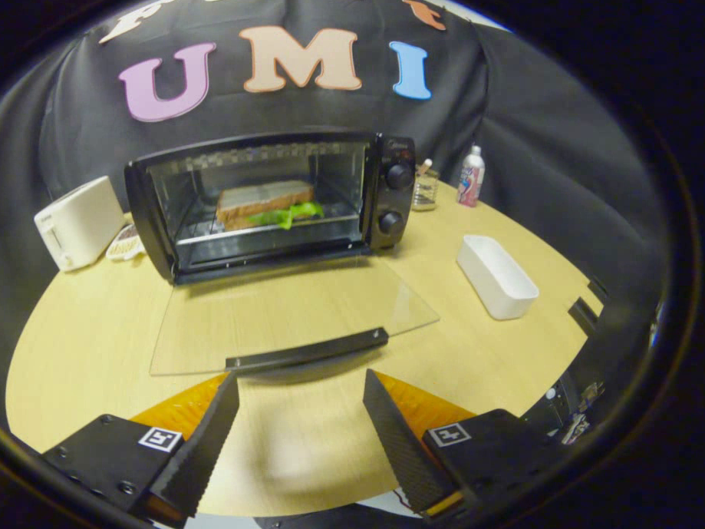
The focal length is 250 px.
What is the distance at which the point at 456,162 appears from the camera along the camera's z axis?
905 mm

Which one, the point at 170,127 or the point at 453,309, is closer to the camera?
the point at 453,309

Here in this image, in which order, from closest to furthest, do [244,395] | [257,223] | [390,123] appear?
[244,395] < [257,223] < [390,123]

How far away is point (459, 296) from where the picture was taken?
334 millimetres

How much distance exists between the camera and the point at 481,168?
0.585 metres

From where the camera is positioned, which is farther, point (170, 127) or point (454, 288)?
point (170, 127)

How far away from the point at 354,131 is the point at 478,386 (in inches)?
13.44

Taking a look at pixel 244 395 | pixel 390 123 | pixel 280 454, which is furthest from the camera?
pixel 390 123

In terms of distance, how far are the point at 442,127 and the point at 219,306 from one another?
0.976 metres

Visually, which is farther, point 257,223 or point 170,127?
point 170,127

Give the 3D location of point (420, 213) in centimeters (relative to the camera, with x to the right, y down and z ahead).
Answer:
(16.8, -14.3, 59.0)

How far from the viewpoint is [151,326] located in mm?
216

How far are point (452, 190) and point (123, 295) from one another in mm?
967

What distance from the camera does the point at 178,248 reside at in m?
0.259

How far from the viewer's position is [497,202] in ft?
3.271

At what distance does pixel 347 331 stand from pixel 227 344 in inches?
5.08

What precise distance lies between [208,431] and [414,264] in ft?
1.213

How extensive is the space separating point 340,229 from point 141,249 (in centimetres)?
34.4

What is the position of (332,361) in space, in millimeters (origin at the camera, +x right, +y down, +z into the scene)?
(-14, 92, 195)

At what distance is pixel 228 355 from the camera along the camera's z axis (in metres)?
0.210

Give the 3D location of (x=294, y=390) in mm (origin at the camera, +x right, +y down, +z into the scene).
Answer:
(-47, 127, 191)

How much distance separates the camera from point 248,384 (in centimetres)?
18.7

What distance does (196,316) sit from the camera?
24.3 cm
